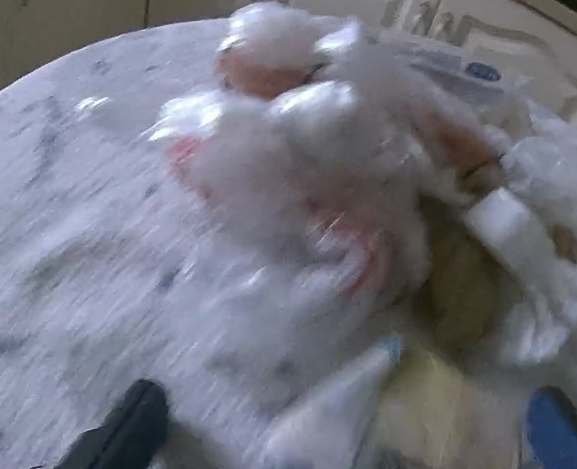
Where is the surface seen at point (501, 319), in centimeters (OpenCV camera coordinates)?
(10.0, 4.0, 18.9)

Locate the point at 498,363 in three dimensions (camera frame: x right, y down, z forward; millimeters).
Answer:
(96, 59, 180)

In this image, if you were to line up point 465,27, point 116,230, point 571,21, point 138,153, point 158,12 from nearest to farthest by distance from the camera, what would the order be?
point 116,230 → point 138,153 → point 571,21 → point 465,27 → point 158,12

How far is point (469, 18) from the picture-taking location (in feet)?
2.32

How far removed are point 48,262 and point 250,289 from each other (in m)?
0.10

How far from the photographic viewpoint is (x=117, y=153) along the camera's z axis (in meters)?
0.23

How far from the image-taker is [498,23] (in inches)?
26.86

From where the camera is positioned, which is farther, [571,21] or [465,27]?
[465,27]

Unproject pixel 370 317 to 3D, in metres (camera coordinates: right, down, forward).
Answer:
(0.035, 0.036, 0.183)

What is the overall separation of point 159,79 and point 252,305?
19.4 centimetres

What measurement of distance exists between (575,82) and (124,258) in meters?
0.82

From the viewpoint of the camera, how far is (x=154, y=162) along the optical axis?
0.23 metres

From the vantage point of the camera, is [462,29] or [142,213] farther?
[462,29]

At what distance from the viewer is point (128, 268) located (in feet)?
0.60

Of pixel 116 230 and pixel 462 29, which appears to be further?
pixel 462 29

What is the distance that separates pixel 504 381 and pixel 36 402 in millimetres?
196

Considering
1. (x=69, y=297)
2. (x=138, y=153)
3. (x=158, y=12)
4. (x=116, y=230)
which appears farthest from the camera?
(x=158, y=12)

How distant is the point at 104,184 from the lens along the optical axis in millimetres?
214

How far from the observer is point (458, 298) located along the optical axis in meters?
0.19

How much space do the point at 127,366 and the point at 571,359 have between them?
21.0 centimetres

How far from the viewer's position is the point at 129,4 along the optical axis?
1014mm

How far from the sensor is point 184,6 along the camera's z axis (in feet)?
3.35

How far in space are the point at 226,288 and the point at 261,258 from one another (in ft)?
0.07
